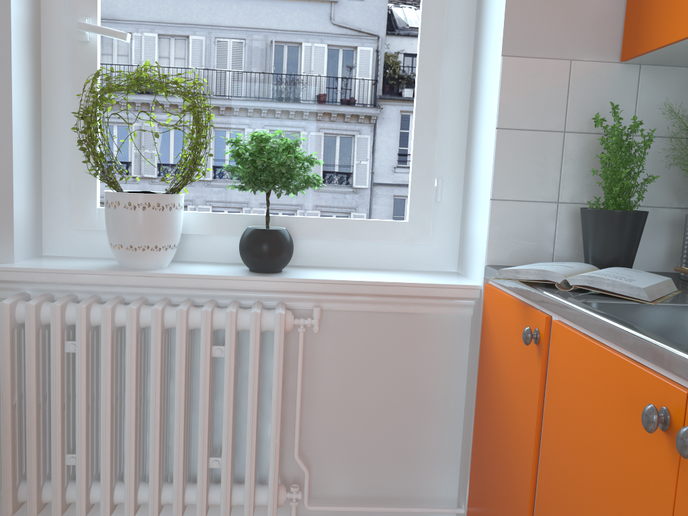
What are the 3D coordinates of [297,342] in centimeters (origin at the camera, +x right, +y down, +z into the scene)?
(-8, 26, 170)

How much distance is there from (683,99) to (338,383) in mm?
1213

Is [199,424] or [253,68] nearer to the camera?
[199,424]

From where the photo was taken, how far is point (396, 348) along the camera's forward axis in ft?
5.62

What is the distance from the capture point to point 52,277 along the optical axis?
1.58m

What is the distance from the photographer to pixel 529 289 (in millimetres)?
1304

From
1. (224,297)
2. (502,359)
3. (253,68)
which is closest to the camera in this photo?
(502,359)

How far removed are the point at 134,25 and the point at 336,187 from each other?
758mm

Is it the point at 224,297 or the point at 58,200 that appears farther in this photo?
the point at 58,200

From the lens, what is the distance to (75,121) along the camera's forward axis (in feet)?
5.74

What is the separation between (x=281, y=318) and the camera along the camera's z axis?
155 cm

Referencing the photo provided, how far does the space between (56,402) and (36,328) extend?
20 cm

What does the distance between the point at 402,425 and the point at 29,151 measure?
52.5 inches

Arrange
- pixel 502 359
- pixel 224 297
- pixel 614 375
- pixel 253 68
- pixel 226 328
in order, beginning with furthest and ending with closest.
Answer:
1. pixel 253 68
2. pixel 224 297
3. pixel 226 328
4. pixel 502 359
5. pixel 614 375

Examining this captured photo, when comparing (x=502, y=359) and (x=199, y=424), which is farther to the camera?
(x=199, y=424)

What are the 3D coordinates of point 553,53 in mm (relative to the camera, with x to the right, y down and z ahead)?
(593, -517, 1556)

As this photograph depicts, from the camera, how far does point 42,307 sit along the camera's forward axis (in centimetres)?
156

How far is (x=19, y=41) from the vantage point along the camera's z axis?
1611mm

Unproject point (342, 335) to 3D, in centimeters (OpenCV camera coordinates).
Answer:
(5, 24, 170)

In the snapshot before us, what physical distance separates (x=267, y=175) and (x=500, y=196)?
2.09ft

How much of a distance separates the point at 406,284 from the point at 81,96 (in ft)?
3.31

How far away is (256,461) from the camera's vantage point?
1.67 m

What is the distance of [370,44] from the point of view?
1775mm
